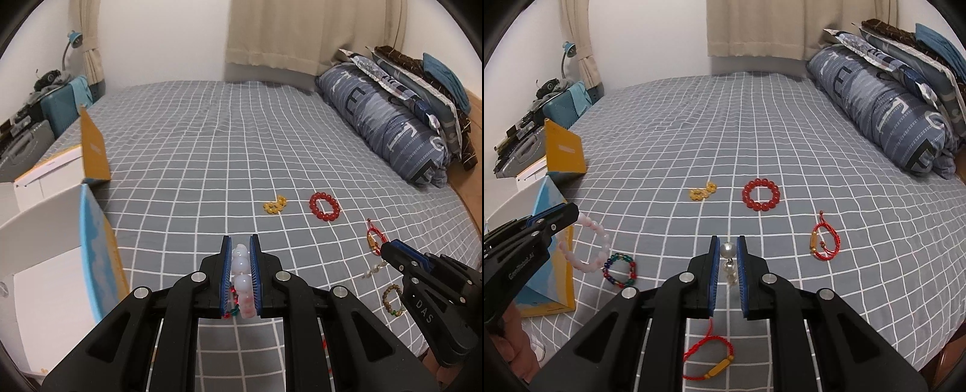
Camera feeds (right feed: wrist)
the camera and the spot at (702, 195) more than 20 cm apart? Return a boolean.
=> true
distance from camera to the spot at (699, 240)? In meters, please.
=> 0.28 m
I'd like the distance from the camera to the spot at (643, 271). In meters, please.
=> 0.24 m
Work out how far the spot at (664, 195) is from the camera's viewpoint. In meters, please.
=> 0.35 m
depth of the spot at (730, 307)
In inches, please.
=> 8 in
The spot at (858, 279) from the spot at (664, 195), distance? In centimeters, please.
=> 37 cm
